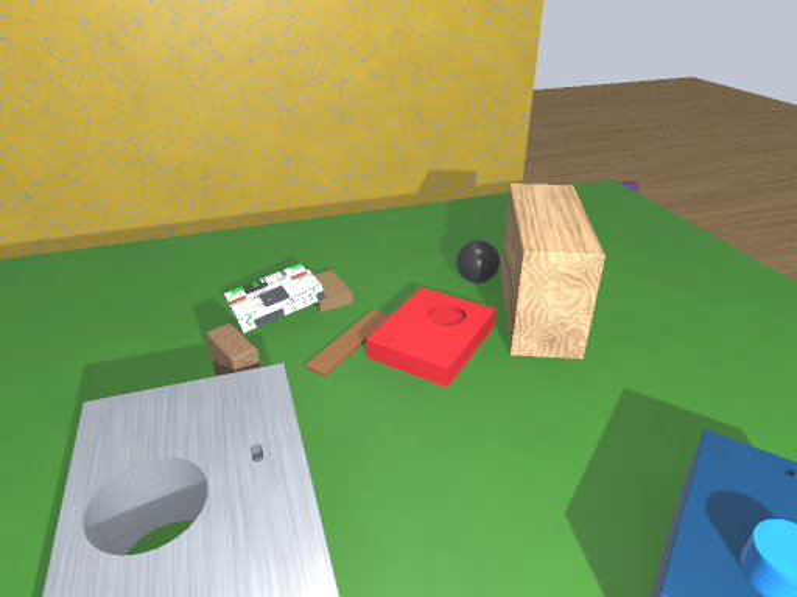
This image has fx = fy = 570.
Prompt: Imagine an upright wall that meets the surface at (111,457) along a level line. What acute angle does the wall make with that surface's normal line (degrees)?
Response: 0

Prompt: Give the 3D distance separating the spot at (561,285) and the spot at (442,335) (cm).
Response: 9.3

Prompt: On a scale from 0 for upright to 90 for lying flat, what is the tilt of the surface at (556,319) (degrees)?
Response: 0

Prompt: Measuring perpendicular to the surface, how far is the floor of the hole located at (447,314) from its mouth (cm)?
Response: 0.6

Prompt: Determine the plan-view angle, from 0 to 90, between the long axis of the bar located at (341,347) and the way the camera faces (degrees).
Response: 33

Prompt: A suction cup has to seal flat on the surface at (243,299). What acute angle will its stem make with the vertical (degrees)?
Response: 9

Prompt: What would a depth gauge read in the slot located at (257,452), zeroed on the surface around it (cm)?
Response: 1.0

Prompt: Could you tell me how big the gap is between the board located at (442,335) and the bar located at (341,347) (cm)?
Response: 1.0

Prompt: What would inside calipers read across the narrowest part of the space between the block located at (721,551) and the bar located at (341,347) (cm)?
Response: 23.6

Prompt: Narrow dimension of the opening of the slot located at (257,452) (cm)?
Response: 0.6

